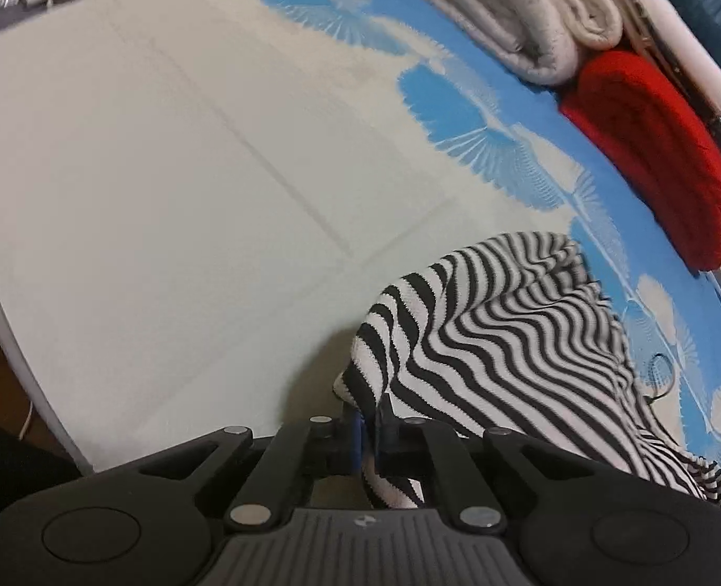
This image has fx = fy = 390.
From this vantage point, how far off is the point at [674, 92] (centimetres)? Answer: 56.7
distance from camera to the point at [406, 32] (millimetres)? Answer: 545
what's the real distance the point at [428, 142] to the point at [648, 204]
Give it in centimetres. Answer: 69.2
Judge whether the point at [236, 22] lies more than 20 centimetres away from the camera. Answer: Yep
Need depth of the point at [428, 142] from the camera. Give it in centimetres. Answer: 38.7
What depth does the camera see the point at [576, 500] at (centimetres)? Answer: 5.7
